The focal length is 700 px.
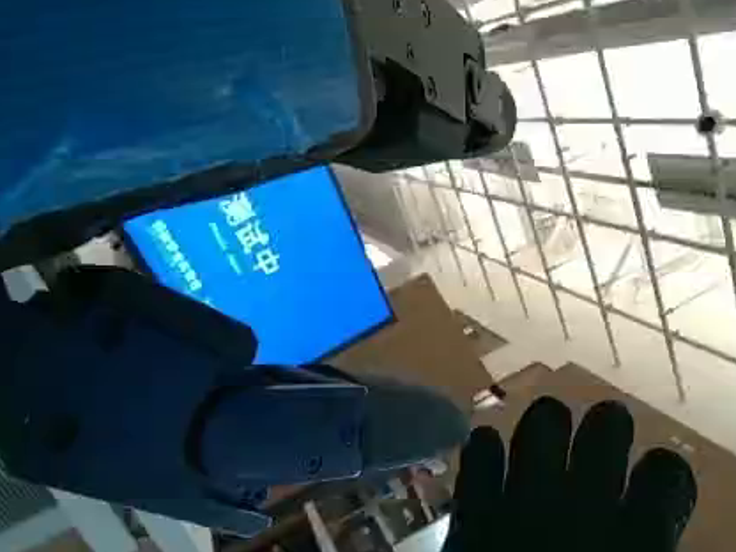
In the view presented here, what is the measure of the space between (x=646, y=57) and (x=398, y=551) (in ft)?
8.772

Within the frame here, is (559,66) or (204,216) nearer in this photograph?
(204,216)

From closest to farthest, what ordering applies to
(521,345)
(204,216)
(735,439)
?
(204,216), (735,439), (521,345)

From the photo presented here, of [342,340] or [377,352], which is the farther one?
[377,352]

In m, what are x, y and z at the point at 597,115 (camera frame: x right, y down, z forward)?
(1.283, -0.893, 3.944)

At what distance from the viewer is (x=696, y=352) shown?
373.9 cm

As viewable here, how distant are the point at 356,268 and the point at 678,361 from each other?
304.3 centimetres

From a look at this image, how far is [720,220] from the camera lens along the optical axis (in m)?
3.398

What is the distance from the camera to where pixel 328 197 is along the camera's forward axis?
49.73 inches

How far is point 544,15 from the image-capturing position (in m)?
3.947

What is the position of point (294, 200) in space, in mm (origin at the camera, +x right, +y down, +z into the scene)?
(-129, -131, 1244)

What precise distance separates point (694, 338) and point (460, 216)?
7.467ft

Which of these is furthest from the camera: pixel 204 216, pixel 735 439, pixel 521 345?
pixel 521 345

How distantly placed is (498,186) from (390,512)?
2633mm

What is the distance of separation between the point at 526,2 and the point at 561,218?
4.395ft

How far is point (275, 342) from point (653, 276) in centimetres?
312.3

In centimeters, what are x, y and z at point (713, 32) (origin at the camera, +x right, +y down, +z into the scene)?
(142.9, -100.2, 291.8)

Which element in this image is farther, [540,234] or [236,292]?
[540,234]

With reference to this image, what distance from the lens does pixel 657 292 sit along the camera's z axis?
385.7 centimetres

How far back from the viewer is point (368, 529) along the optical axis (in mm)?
3360

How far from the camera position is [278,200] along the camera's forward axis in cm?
123.4

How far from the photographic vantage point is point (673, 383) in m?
3.671

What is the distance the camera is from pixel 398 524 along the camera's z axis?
3367 mm
